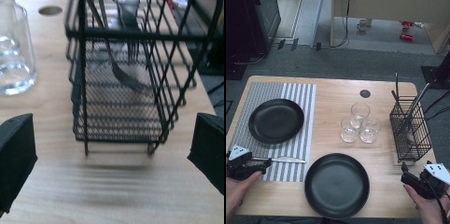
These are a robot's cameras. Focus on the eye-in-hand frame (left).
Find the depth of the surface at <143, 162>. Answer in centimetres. I'd estimate 19.9 centimetres.
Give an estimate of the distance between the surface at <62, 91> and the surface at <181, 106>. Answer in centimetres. It comes to 14.7 centimetres.
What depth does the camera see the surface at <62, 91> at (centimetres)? Depth: 25.4 centimetres.
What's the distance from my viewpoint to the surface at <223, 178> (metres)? About 0.080 metres from the camera.
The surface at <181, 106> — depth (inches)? Approximately 9.9 inches.
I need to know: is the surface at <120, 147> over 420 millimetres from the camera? No.
